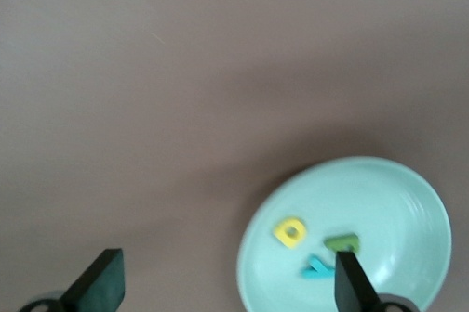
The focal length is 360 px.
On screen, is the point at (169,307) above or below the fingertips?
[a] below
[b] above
[a] below
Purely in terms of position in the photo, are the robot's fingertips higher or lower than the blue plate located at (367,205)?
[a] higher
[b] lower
[b] lower
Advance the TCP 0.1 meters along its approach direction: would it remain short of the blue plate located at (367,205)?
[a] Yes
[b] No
[a] Yes
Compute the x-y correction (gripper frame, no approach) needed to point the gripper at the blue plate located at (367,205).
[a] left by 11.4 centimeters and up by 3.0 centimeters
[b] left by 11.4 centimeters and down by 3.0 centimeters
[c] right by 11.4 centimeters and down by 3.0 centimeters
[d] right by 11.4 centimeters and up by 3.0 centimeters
[c] right by 11.4 centimeters and down by 3.0 centimeters
